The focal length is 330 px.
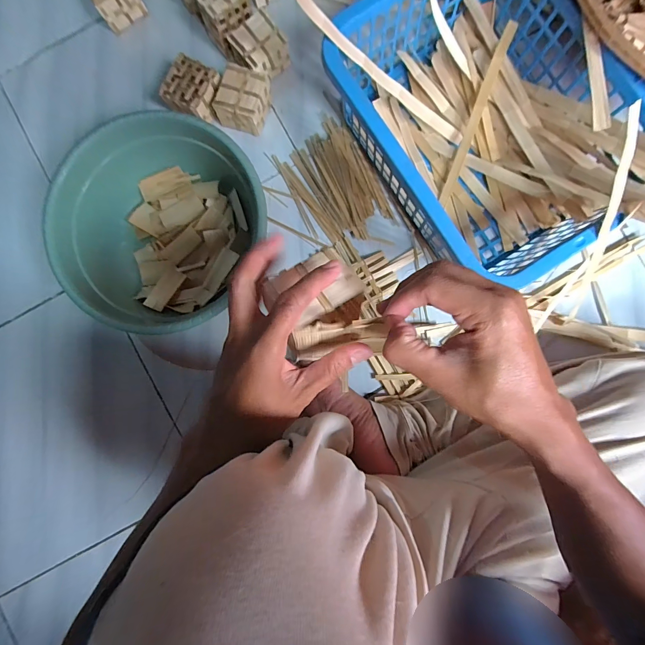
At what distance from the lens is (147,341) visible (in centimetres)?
55.0

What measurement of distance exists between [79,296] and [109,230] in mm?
123

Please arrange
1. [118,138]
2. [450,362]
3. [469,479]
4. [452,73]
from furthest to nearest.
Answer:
1. [452,73]
2. [118,138]
3. [469,479]
4. [450,362]

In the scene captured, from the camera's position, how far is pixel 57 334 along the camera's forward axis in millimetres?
551

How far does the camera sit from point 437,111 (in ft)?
1.75

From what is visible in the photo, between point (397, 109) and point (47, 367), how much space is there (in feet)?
2.33

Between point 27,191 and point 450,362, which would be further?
point 27,191

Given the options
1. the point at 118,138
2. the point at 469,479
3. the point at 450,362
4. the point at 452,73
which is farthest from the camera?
the point at 452,73

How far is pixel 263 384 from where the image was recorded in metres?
0.23

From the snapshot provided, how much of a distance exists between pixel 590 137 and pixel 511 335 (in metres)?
0.46

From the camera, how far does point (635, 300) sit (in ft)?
1.77

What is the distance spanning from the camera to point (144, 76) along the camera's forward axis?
553 millimetres

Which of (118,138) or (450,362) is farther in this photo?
(118,138)

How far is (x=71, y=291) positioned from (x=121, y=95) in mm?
348

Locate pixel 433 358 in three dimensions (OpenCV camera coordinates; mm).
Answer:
(73, 24, 218)

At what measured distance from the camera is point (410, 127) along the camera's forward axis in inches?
20.86

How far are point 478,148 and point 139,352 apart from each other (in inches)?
25.13

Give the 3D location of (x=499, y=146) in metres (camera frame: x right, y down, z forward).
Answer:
(0.277, -0.275, 0.520)

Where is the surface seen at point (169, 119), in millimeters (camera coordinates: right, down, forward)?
(-205, -272, 444)

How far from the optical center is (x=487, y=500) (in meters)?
0.36

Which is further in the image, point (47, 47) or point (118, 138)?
point (47, 47)

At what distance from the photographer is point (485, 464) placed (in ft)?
1.42

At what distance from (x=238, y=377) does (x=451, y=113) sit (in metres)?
0.54
